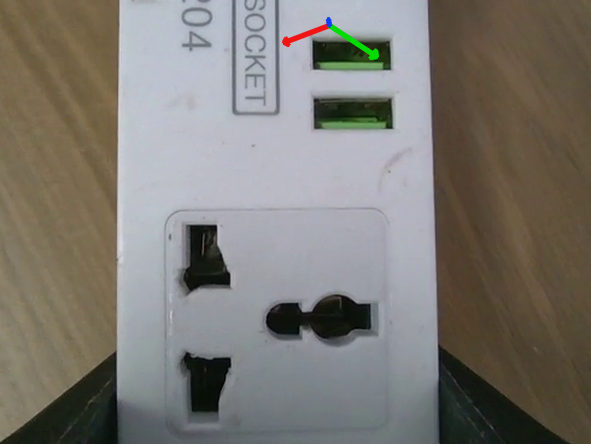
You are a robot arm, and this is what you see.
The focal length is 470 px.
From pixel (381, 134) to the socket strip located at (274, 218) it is 2.2 cm.
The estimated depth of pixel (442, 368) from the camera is 7.7 cm.
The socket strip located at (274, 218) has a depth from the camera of 7.2 cm.
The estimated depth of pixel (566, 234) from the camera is 10.8 cm.
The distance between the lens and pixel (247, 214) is 7.2 cm.
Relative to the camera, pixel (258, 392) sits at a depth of 7.1 cm.
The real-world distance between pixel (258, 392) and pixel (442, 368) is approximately 3.0 cm.
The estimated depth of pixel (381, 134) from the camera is 7.5 cm.
